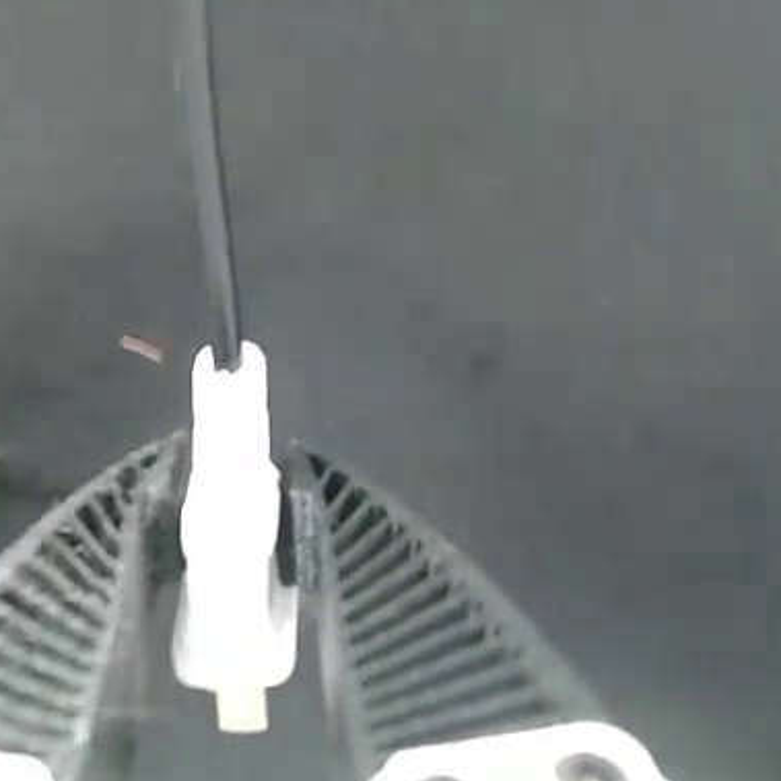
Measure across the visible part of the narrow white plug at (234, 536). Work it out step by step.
Real span ≈ 1.3 cm
Opposite edges: (180, 533), (281, 539)
Apparent span = √((281 − 180)² + (539 − 533)²) = 101 px
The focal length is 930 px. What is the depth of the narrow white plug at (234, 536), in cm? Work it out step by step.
Depth = focal length × real span / apparent span = 930 × 1.3 / 101 = 12.0 cm
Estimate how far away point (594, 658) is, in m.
0.25
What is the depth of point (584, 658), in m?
0.25
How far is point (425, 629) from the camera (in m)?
0.09
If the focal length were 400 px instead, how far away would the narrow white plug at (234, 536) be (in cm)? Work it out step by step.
Depth = focal length × real span / apparent span = 400 × 1.3 / 101 = 5.1 cm
